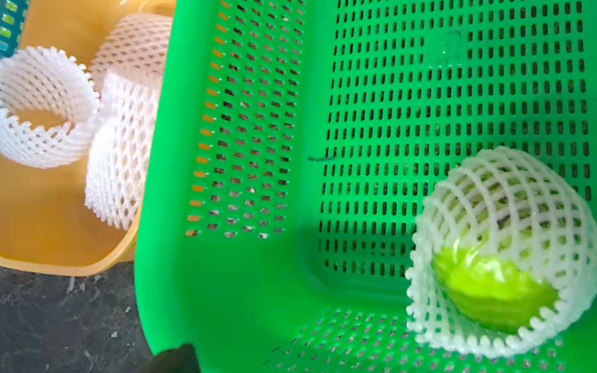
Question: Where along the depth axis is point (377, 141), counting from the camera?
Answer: 11.0 inches.

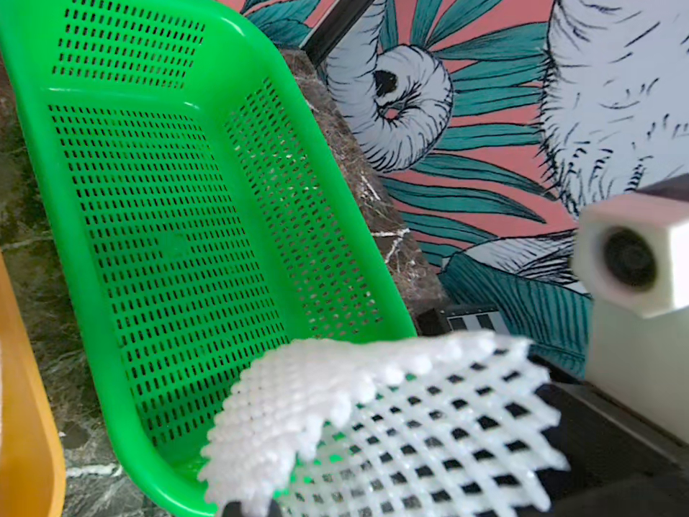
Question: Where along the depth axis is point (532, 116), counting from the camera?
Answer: 25.3 inches.

